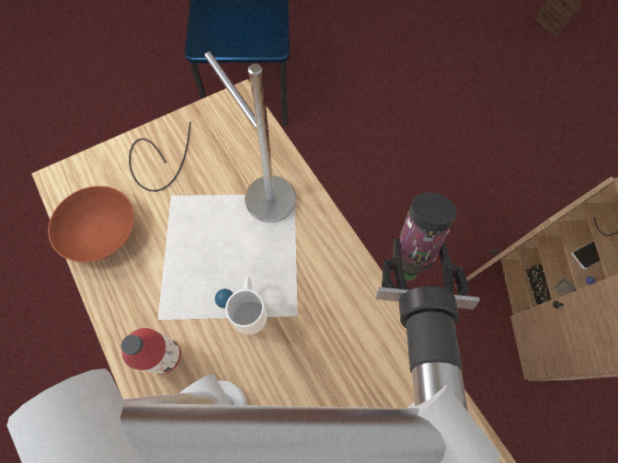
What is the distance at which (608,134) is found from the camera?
2161 mm

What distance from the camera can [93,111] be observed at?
83.20 inches

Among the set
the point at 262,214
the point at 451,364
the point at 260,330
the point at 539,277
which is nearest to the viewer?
the point at 451,364

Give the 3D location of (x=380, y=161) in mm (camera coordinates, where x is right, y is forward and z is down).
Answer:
(360, 2052, -355)

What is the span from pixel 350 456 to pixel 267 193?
24.16 inches

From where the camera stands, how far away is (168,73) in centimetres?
222.8

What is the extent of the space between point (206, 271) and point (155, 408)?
21.86 inches

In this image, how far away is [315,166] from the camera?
2.027 m

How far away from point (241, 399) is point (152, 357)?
181mm

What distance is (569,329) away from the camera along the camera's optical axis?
1.390 m

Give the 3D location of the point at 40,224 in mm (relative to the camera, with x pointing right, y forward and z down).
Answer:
(-1236, 1861, -32)

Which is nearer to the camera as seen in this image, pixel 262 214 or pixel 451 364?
pixel 451 364

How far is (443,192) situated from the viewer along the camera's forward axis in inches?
78.52

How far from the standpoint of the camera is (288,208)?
35.84 inches

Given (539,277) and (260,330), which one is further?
(539,277)

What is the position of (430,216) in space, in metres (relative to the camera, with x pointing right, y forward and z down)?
(0.160, 0.535, -0.020)

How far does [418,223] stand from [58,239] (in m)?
0.737

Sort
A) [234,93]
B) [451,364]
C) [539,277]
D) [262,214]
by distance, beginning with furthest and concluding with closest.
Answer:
[539,277] > [262,214] > [234,93] > [451,364]

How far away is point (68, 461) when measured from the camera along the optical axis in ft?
0.877

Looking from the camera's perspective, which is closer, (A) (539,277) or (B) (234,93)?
(B) (234,93)

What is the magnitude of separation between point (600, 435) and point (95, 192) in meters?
1.968

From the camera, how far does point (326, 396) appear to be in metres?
0.777

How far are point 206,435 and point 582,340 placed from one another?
4.655 ft
